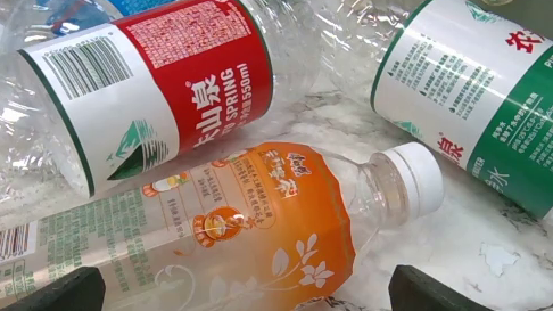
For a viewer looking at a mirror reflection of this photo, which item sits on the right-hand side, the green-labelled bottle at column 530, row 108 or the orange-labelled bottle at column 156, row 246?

The orange-labelled bottle.

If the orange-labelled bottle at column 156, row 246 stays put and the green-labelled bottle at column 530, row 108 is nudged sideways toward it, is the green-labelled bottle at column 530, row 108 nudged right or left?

Left.

